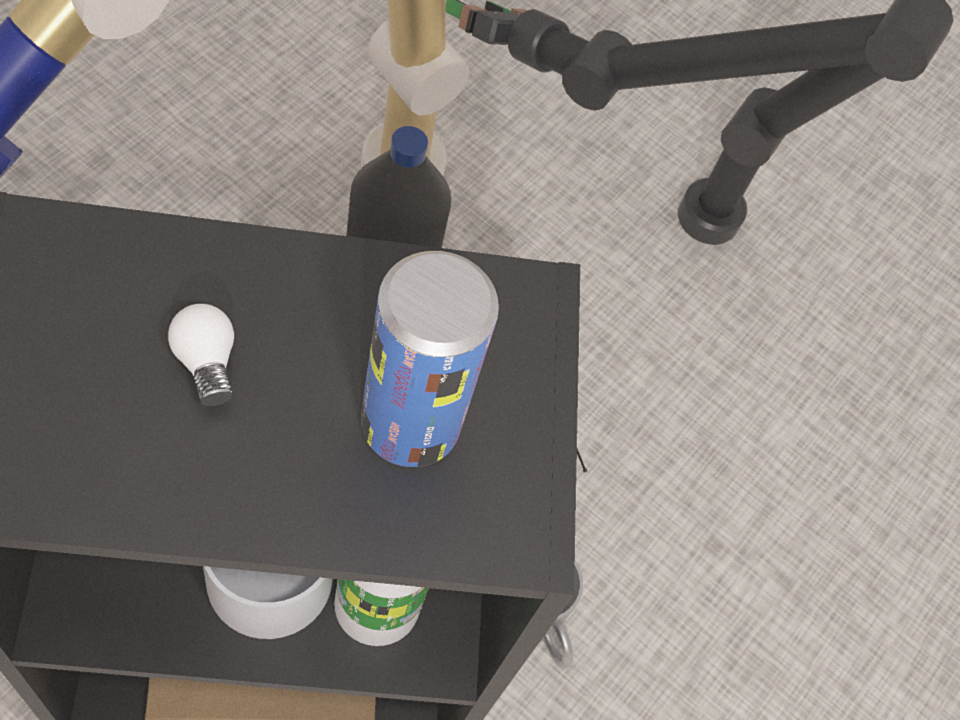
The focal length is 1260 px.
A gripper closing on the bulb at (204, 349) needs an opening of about 27 mm.
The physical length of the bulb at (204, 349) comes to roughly 50 mm.
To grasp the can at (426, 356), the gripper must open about 50 mm.
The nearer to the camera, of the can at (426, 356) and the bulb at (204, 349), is the can.
